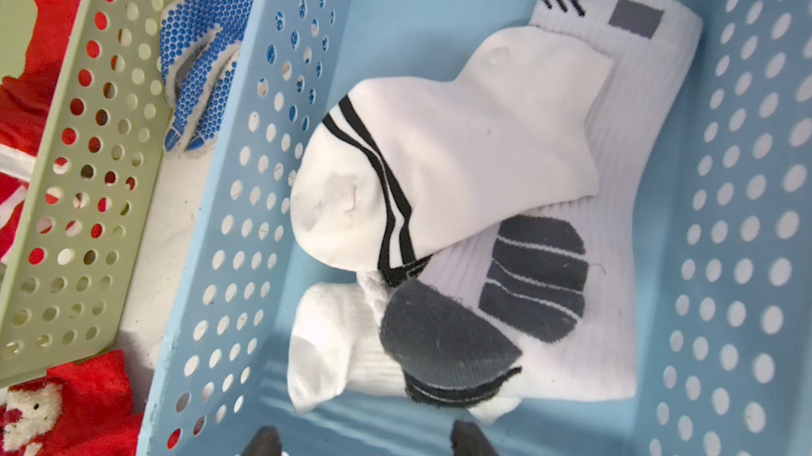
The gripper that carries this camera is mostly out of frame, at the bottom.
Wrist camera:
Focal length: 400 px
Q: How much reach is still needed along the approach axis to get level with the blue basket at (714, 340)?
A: About 5.6cm.
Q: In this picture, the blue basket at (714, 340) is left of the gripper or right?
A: Right.
